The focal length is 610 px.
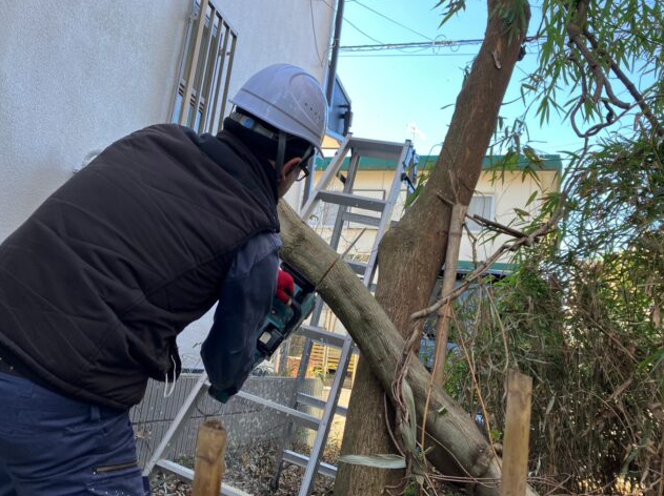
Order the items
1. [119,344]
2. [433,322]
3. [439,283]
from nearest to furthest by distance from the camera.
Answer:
[119,344], [433,322], [439,283]

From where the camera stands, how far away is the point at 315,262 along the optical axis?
2.62 metres

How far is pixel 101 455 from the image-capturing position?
1.44 m

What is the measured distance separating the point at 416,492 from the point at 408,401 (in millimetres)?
512

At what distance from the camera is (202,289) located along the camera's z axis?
5.10 feet

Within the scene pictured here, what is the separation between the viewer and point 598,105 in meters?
2.93

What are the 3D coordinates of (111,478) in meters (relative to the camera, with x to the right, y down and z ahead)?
(-0.52, 0.55, 1.44)

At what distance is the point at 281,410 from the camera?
307 cm

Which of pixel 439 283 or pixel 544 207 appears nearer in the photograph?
pixel 544 207

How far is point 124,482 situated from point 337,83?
25.6ft

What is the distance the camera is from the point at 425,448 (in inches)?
97.5

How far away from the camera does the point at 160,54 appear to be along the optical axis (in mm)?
4086

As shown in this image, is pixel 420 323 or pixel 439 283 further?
pixel 439 283

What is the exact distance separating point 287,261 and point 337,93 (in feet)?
21.3

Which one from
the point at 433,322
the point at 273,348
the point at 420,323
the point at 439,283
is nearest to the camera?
the point at 273,348

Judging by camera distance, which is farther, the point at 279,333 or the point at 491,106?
the point at 491,106

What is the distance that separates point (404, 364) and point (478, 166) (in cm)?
103

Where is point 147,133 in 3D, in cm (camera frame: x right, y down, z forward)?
(-50, -31, 164)

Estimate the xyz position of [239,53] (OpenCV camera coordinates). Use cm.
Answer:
(-82, -174, 542)

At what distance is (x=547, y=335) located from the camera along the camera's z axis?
2.79 m

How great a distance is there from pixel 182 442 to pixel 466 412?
2.23m

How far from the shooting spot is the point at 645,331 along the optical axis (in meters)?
2.67

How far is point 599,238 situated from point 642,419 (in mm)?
838
